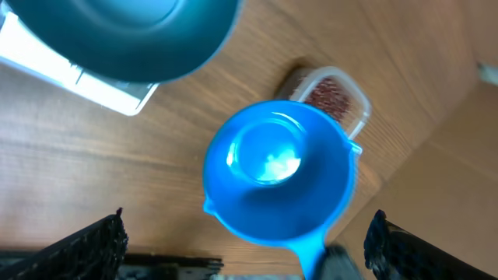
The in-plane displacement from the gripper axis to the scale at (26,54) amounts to 21cm left and 4cm up.
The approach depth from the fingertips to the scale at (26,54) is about 18cm.
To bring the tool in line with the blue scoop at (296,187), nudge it right.
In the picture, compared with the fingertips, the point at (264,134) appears higher.
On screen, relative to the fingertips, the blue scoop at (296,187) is higher.
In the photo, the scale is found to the left of the gripper.
